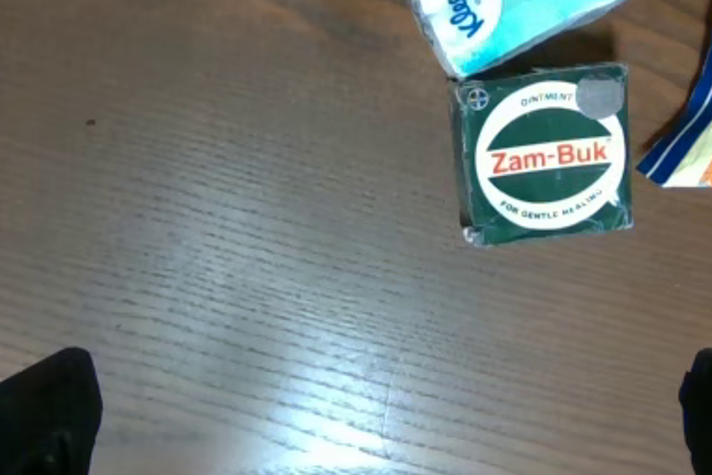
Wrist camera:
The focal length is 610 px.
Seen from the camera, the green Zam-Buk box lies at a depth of 222 mm.
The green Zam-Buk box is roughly 63 mm across.
